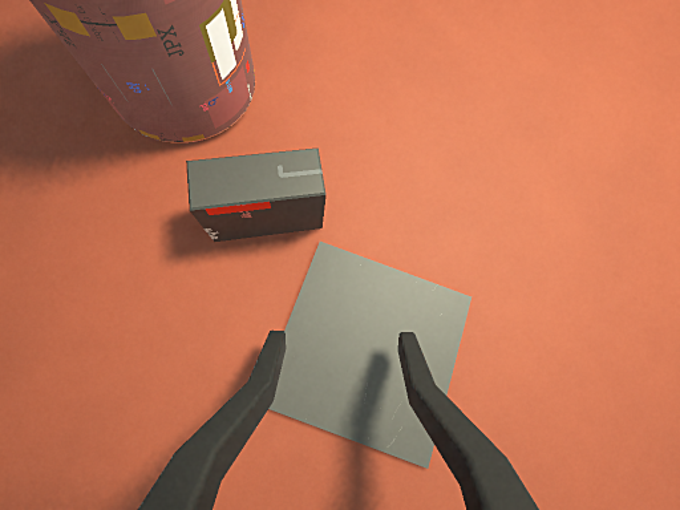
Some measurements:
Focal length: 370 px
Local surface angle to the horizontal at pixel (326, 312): 0 degrees
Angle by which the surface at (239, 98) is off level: 90 degrees
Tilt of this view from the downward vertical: 16 degrees
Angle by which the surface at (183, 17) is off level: 90 degrees
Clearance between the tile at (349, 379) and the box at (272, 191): 0.7 centimetres
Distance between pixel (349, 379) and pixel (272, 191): 8.7 centimetres
